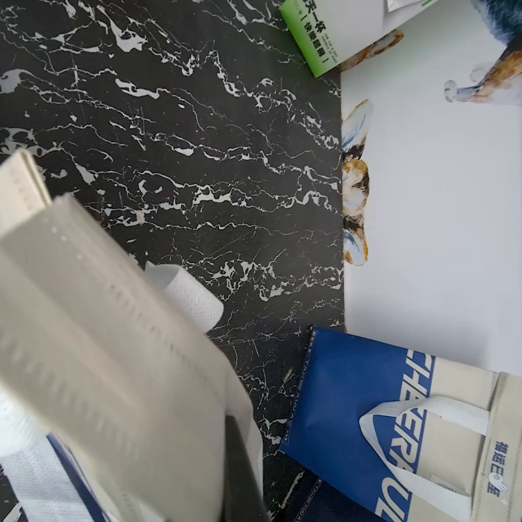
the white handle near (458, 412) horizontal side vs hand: Right.
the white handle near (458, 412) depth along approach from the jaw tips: 16.9 cm.
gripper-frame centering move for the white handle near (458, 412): 27.0 cm to the right, then 20.2 cm down.
